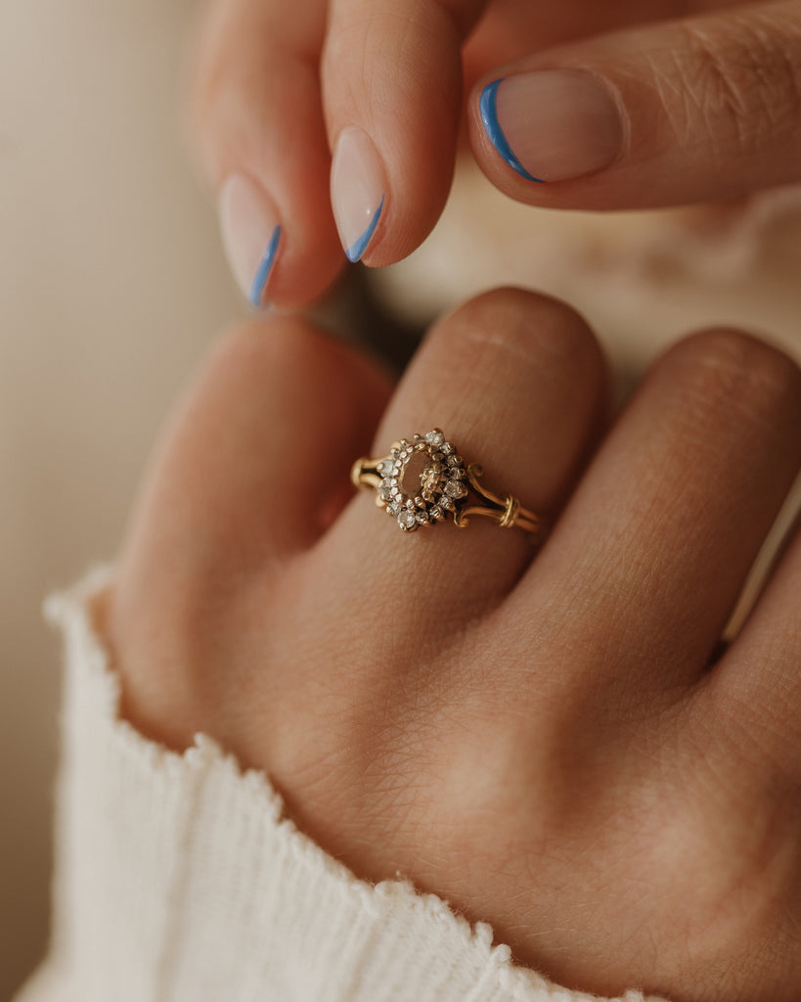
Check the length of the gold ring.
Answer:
approximately 1.9 cm
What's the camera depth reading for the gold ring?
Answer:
approximately 13.0 cm
